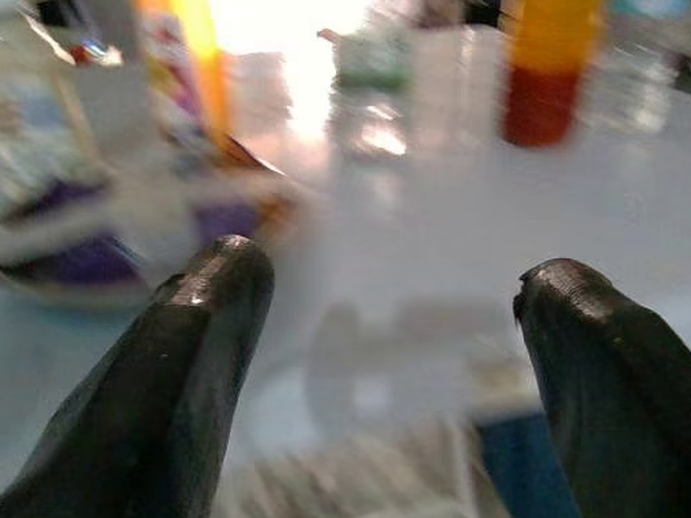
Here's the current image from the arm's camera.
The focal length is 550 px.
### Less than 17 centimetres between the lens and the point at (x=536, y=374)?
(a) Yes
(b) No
a

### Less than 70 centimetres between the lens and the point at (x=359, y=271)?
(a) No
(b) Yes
b

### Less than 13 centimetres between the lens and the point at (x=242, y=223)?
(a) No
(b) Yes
a

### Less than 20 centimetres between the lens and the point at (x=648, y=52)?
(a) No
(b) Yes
a

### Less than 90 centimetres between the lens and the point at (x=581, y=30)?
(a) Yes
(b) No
a

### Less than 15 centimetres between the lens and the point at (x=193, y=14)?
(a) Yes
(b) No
b

